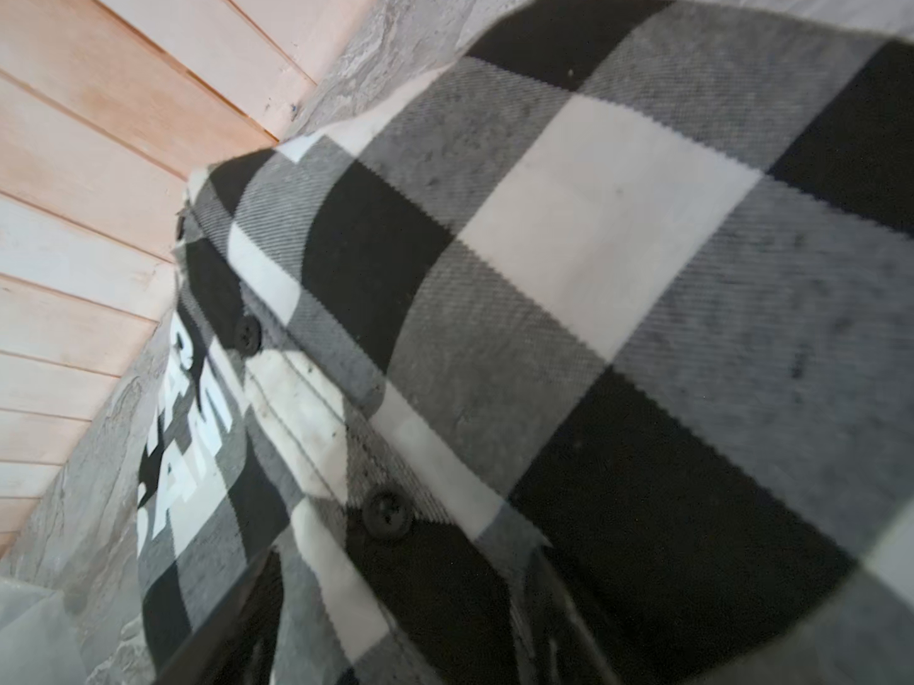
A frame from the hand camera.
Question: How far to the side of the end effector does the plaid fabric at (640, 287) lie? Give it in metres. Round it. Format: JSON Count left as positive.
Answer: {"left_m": -0.05}

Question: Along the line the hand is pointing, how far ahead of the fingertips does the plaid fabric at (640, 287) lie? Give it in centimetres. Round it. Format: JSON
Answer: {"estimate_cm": 2}

